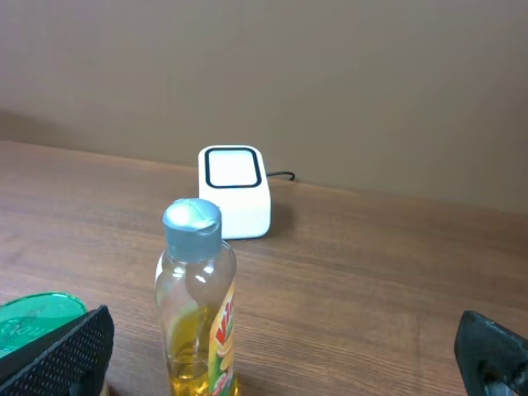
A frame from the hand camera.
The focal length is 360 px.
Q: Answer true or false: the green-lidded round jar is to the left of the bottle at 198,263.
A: true
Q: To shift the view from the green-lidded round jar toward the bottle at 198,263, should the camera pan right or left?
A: right
